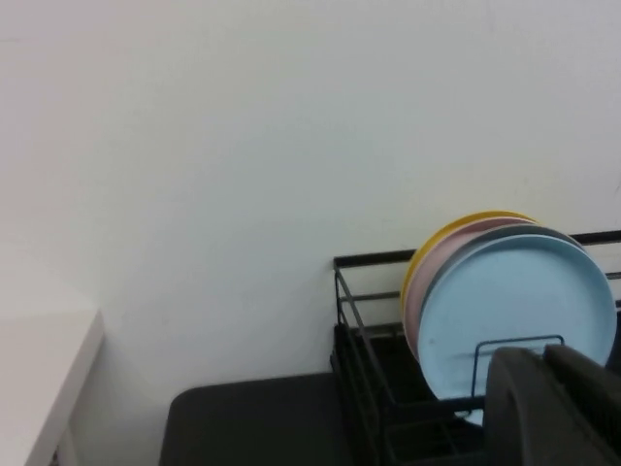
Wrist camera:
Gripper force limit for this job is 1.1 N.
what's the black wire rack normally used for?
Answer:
drying and holding dishes
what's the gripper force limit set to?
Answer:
The gripper force limit is 1.1 N.
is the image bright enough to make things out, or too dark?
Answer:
bright enough
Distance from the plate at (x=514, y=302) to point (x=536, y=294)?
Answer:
2 centimeters
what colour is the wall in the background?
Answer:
white
